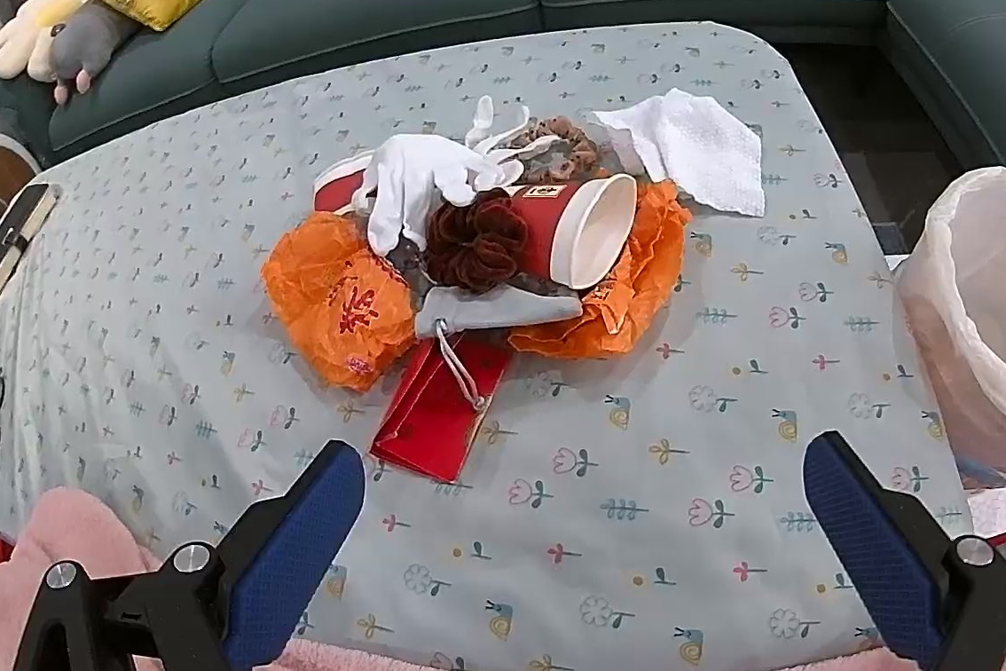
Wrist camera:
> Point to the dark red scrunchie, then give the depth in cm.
(x=481, y=237), 33.0 cm
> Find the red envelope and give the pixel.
(x=445, y=406)
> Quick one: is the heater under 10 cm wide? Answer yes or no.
no heater in view
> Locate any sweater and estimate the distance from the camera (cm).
not in the image
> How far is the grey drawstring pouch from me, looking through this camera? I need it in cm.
31.5 cm
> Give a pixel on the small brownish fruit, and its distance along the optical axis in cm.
not found
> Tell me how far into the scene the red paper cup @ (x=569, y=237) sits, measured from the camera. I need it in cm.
32.1 cm
